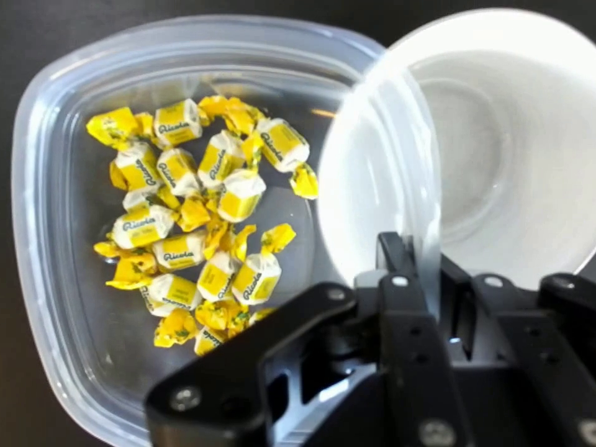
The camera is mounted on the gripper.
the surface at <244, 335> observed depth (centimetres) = 10
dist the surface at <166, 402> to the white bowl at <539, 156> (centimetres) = 26
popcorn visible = No
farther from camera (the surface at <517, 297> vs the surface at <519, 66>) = surface at <519, 66>
